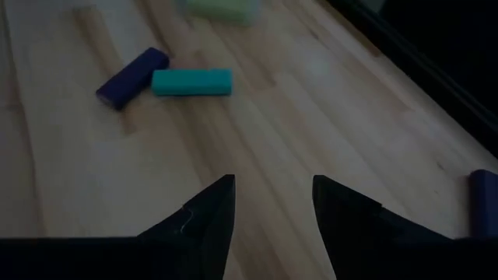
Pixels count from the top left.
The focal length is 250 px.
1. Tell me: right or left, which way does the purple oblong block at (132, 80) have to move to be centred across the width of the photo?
right
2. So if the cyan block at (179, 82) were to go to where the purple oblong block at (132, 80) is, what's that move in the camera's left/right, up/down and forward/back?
0.044 m left, 0.001 m up and 0.004 m back
